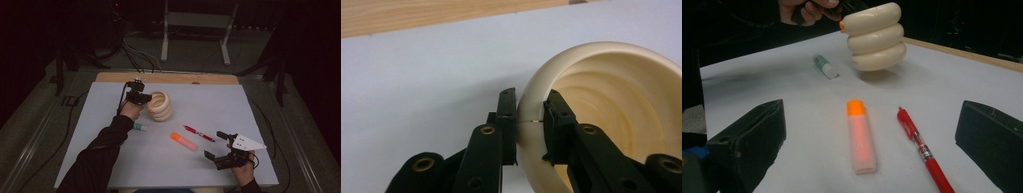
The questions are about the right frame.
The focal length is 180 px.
- sensor-to-pen at <921, 151> distance: 19.6 cm
- the cup at <876, 36> camera depth: 27.9 cm
- line length the spot at <945, 8> to the highlighter at <861, 136>: 156.2 cm
- the spot at <900, 99> z-depth: 29.0 cm
- the highlighter at <861, 136> distance from viewpoint: 21.0 cm
- more remote of the spot at <743, 90> and the spot at <957, 162>: the spot at <743, 90>
